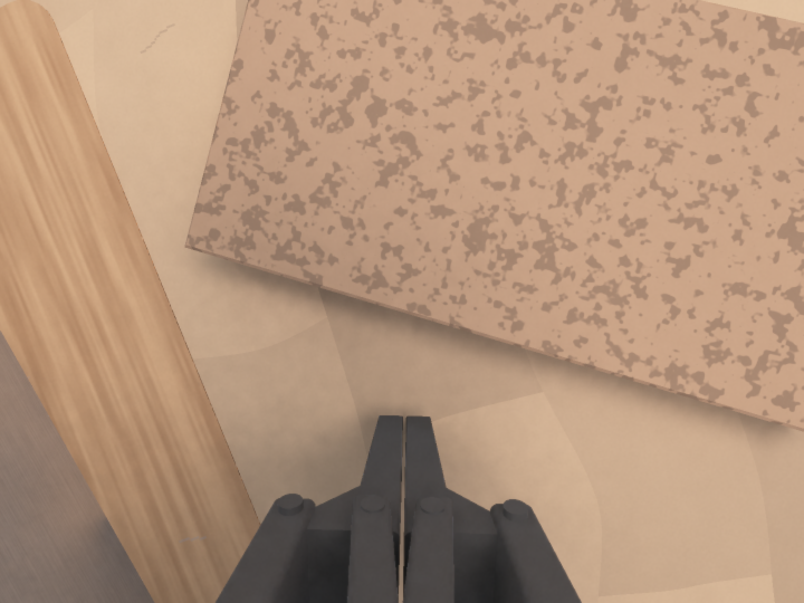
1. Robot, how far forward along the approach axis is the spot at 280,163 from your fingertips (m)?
Roughly 0.005 m.
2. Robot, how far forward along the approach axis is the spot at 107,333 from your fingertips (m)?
Roughly 0.023 m.
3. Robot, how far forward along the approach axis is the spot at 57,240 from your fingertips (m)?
Roughly 0.029 m.
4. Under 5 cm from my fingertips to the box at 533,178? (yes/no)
No.
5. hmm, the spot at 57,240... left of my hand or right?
Left.
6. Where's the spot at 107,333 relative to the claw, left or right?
Left.
